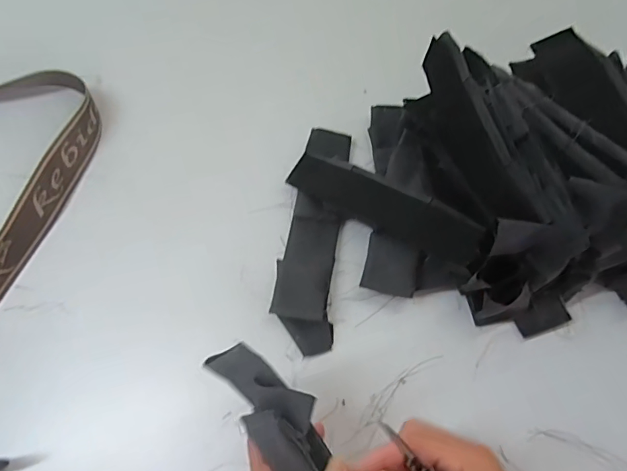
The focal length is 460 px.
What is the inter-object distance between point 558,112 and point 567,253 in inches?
4.68

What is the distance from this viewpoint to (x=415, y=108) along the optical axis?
1.411 ft

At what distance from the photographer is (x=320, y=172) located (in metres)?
0.45

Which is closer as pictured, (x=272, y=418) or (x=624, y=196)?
(x=272, y=418)

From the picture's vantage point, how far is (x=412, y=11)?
1.03 m

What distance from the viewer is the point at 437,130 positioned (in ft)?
1.37

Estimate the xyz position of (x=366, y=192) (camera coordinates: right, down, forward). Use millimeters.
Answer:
(49, -40, 428)

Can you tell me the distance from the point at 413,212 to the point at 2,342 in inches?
14.93

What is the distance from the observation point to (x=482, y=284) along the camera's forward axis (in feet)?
1.17

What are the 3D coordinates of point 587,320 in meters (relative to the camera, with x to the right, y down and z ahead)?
(0.237, 0.073, 0.400)

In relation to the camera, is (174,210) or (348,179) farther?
(174,210)

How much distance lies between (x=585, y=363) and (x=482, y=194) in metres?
0.17

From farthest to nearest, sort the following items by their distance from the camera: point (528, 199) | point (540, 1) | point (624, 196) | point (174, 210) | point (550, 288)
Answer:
point (540, 1), point (174, 210), point (550, 288), point (528, 199), point (624, 196)

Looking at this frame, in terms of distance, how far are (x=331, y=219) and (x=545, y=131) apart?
0.19m

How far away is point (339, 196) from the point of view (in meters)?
0.44

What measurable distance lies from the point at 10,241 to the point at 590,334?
0.53m

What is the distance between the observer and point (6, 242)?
1.444ft

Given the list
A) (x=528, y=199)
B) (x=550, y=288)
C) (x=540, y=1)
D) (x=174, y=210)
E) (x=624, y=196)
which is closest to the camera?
(x=624, y=196)

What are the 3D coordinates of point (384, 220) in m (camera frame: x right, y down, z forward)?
(0.064, -0.013, 0.419)

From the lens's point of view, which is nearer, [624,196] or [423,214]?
[624,196]

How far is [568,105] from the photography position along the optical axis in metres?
0.40

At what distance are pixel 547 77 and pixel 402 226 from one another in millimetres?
187

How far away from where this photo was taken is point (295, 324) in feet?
1.29
